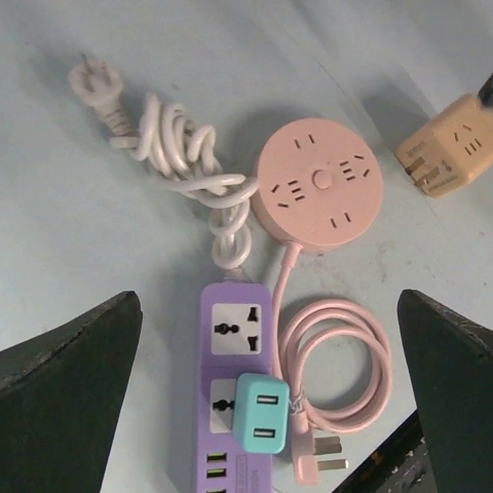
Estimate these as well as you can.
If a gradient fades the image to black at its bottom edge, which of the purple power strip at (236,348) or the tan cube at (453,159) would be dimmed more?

the purple power strip

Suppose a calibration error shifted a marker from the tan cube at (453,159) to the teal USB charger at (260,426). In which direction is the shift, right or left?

left

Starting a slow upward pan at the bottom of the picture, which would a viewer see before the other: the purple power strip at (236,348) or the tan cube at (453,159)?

the purple power strip

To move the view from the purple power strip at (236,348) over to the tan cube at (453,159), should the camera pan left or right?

right

